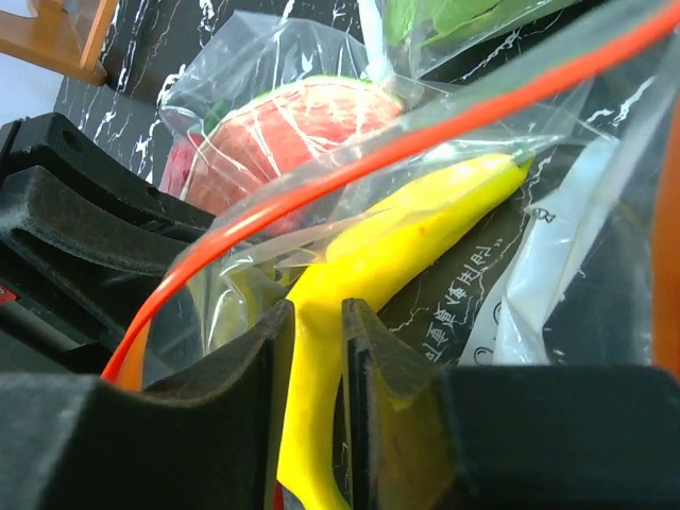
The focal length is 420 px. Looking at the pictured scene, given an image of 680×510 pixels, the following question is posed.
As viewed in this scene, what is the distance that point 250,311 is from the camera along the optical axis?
0.170 metres

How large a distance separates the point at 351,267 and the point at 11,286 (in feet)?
0.329

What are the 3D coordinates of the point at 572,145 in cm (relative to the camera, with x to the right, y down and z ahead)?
(7.6, -3.7, 13.5)

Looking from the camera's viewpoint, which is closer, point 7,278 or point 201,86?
point 7,278

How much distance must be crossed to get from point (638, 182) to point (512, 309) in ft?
0.176

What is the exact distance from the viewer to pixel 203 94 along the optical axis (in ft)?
0.919

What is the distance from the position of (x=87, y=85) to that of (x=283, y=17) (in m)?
0.302

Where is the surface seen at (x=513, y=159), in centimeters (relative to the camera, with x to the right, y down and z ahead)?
(5.8, -3.3, 13.9)

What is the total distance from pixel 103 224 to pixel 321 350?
85 millimetres

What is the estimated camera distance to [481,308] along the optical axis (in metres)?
0.150

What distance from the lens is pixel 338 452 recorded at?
0.604 ft

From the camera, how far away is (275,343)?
109 millimetres

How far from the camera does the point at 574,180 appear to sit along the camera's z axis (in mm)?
134

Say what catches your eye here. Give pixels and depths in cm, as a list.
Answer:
- banana (425, 213): 14.4 cm

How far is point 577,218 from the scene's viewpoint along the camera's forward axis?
0.435ft

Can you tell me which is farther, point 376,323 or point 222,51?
point 222,51

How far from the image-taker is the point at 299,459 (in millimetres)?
162

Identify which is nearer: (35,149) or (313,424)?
(35,149)
